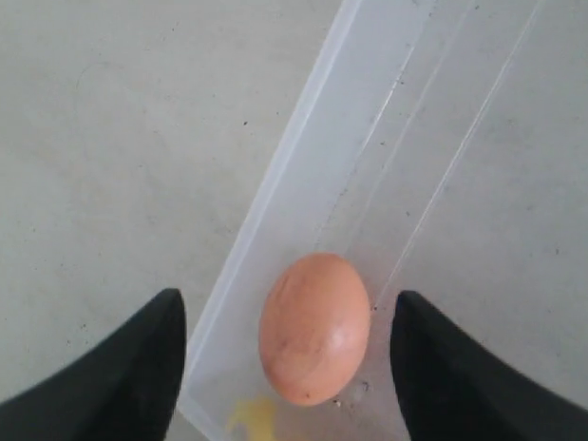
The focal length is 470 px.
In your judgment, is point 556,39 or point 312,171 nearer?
point 556,39

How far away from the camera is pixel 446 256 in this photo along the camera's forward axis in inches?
7.44

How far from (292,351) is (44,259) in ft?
0.706

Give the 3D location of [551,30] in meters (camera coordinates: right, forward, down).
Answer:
(0.096, 0.173, -0.071)

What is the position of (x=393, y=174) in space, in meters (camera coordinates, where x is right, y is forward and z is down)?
(0.043, 0.200, -0.020)

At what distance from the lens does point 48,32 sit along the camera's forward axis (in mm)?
313

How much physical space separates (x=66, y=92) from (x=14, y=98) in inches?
2.20

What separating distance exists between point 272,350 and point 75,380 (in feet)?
0.348

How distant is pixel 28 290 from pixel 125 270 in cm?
9.2

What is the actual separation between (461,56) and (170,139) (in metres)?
0.157

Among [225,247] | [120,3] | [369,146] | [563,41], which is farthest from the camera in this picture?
[120,3]

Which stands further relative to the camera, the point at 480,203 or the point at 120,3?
the point at 120,3

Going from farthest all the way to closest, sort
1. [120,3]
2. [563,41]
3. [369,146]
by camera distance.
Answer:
[120,3]
[369,146]
[563,41]

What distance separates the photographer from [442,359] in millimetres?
89

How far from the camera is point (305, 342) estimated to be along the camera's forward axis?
171 millimetres

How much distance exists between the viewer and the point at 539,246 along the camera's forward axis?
17.4cm

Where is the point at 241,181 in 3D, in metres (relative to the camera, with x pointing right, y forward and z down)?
(-0.027, 0.238, -0.020)

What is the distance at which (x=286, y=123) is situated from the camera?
22.6cm

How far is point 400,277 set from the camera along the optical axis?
0.649ft

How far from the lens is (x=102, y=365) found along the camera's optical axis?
8.2 centimetres

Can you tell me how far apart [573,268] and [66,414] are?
166mm

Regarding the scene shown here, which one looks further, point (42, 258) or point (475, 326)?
point (42, 258)

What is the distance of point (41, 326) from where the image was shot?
0.312 metres
